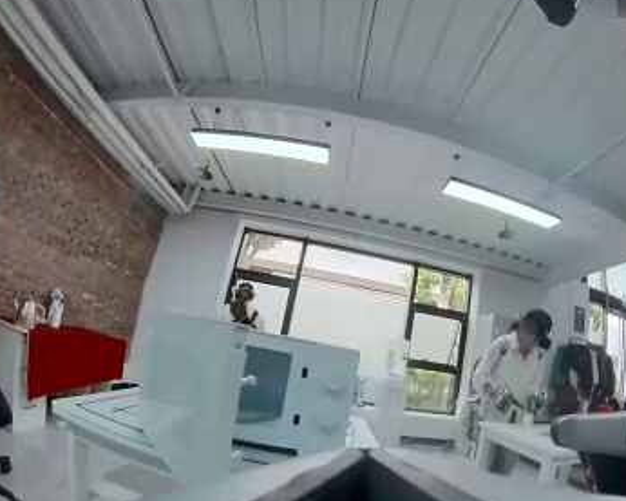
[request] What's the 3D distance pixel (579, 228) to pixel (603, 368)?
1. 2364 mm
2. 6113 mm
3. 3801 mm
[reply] 1
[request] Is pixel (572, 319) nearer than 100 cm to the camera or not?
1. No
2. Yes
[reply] 1
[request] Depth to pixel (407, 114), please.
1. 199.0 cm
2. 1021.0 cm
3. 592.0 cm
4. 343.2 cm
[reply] 1
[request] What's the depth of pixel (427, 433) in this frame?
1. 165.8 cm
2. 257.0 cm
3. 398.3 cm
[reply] 2
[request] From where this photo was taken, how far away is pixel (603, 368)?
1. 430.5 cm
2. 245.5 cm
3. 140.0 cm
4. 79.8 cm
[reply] 2
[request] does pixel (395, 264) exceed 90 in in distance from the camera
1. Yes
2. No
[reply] 1
